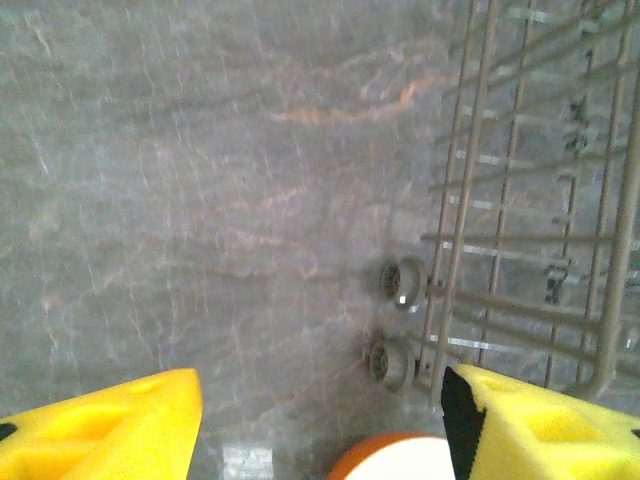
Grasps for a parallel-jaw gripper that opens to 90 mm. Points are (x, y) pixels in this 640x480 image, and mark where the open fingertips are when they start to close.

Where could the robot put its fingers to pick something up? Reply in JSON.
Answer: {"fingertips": [[538, 68], [583, 37]]}

